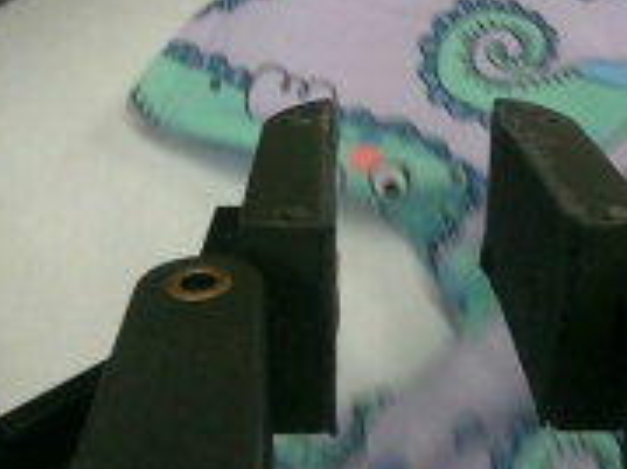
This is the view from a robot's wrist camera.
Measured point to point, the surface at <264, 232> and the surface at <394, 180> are 11.4 cm apart.
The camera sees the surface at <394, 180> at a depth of 19.0 cm.
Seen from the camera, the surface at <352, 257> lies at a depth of 18.1 cm.
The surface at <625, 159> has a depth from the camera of 18.7 cm.
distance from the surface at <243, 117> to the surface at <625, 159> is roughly 9.9 cm
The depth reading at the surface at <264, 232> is 8.0 cm.
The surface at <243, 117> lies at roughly 20.1 cm from the camera.
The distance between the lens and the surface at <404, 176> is 19.0 cm.
